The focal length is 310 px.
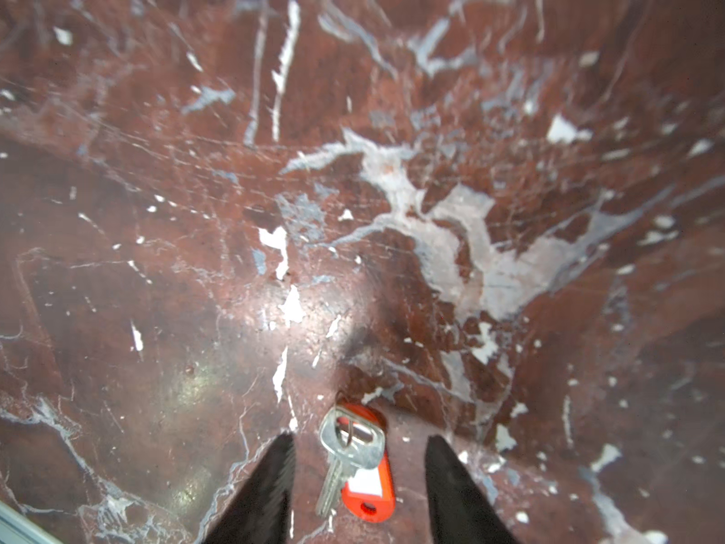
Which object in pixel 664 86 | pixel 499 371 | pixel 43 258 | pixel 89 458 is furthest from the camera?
pixel 89 458

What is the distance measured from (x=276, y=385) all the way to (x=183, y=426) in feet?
0.200

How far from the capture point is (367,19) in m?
0.084

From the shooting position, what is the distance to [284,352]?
117 mm

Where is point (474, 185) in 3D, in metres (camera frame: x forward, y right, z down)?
(0.087, 0.031, -0.023)

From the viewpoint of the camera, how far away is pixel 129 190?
0.120 metres

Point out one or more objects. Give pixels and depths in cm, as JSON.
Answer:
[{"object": "loose key", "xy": [349, 448], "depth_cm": 11.4}]

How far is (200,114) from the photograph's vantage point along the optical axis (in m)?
0.104

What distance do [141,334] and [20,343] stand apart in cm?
9.5

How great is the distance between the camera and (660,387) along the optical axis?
8.6cm

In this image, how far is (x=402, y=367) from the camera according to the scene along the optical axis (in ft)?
0.345

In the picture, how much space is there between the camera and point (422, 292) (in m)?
0.097

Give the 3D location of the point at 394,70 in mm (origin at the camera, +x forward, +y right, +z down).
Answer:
(85, 9, -52)

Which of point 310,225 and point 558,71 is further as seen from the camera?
point 310,225

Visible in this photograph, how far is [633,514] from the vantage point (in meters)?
0.096

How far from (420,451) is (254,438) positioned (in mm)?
71

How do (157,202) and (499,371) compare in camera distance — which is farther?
(157,202)

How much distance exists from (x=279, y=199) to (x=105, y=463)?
7.18 inches
